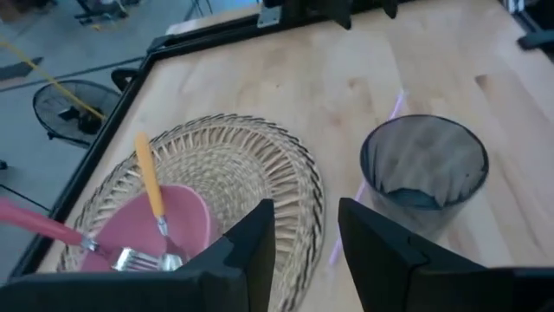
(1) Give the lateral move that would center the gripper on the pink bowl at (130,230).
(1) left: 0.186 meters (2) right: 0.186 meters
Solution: (1)
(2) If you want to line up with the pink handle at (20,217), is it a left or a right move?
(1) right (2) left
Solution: (2)
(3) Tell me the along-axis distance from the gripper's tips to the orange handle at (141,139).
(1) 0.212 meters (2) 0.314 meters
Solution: (1)
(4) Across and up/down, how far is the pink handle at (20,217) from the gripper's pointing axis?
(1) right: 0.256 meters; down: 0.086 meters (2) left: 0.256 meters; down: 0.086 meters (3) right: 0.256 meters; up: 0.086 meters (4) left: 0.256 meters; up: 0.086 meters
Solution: (2)
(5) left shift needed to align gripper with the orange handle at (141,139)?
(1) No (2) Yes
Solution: (2)
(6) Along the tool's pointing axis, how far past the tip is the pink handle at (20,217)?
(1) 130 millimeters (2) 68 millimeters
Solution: (1)
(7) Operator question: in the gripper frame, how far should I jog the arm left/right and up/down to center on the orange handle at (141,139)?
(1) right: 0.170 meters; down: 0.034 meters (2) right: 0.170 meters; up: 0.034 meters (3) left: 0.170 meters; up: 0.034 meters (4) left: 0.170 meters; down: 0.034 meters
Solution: (4)
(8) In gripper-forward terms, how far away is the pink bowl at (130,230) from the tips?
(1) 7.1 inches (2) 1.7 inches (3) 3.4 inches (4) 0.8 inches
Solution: (1)
